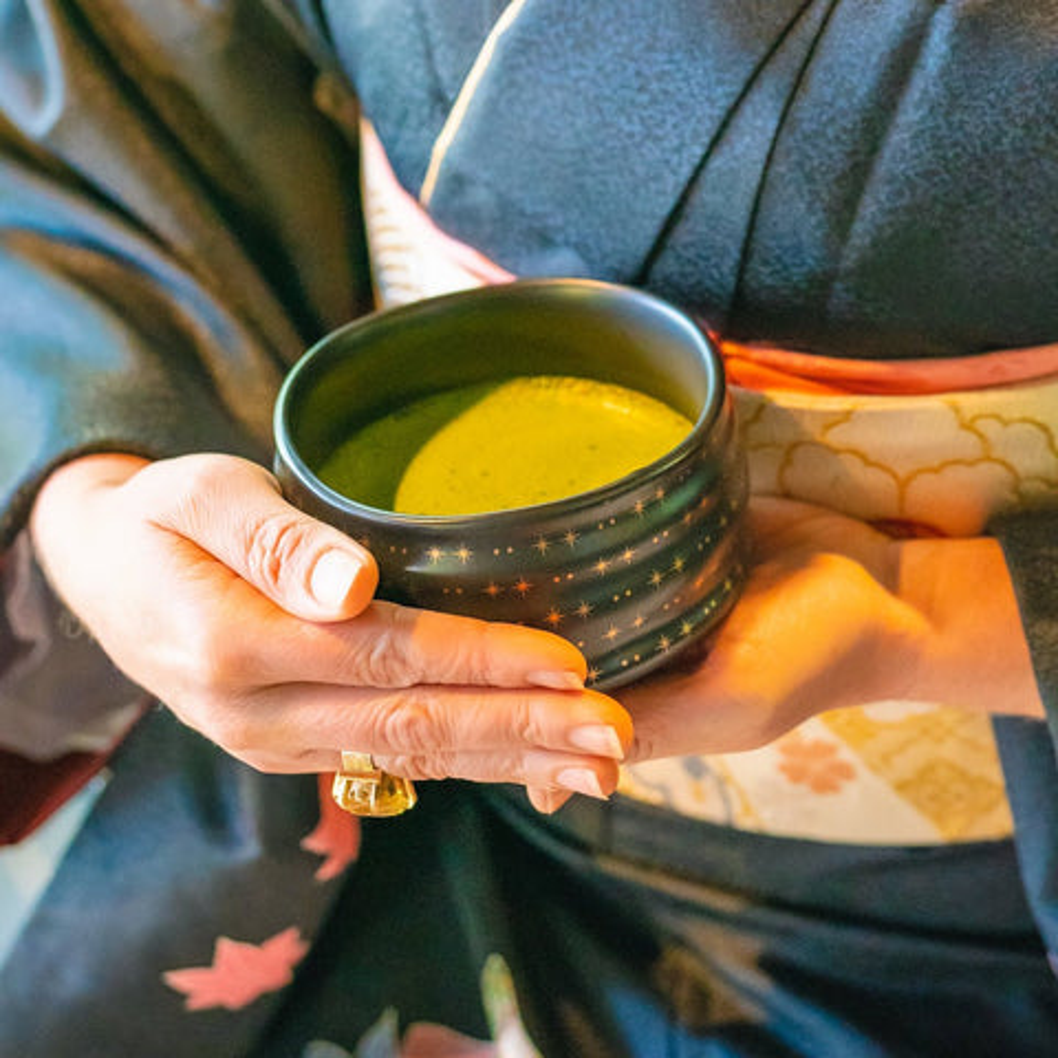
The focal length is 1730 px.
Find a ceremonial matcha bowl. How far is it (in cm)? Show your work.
Location: (545, 549)
Opposite edges: (311, 351), (739, 571)
Apparent size = sqrt((739 - 311)^2 + (571 - 351)^2) = 481 px
Real size ≈ 11.6 cm
Distance from the camera = focal length * real size / apparent size = 1730 * 11.6 / 481 = 41.7 cm
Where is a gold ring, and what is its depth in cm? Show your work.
Location: (371, 787)
Opposite edges: (336, 772), (413, 805)
Apparent size = sqrt((413 - 336)^2 + (805 - 772)^2) = 84 px
Real size ≈ 2.2 cm
Distance from the camera = focal length * real size / apparent size = 1730 * 2.2 / 84 = 45.3 cm
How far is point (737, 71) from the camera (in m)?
0.444
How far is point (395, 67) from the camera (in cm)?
49.6
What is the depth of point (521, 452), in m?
0.455
